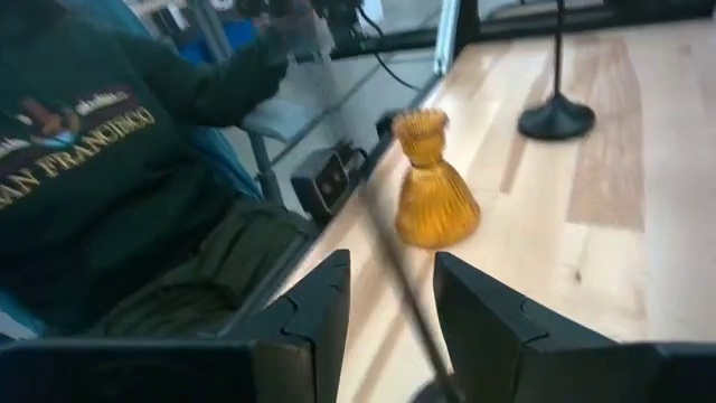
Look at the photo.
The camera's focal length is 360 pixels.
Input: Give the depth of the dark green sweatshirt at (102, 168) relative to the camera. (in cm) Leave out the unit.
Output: 43.1
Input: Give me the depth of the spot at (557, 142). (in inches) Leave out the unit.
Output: 13.1
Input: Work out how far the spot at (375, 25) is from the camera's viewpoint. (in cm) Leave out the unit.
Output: 71.5
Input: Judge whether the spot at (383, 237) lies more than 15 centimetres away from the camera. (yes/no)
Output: Yes.
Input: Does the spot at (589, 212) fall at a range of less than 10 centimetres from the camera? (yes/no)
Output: No.
